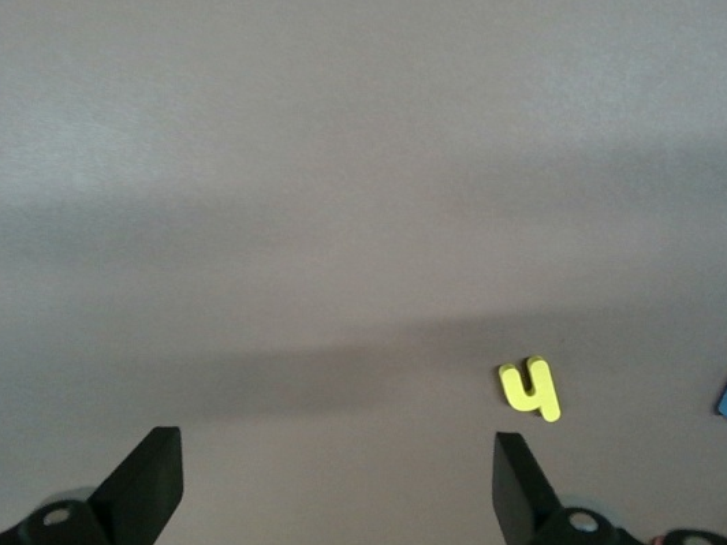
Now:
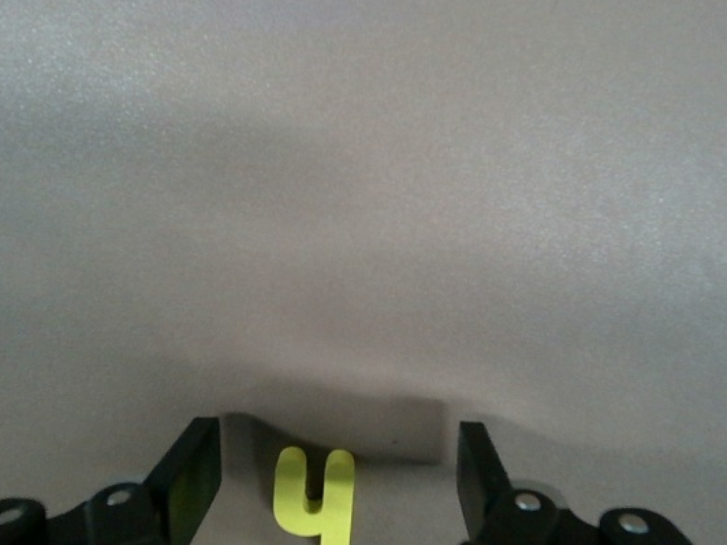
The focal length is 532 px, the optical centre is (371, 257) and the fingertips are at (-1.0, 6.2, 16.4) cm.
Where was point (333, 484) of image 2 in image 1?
[537, 375]
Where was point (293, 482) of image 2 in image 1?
[513, 382]
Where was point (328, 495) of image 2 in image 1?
[536, 382]
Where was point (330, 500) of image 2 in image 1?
[539, 385]
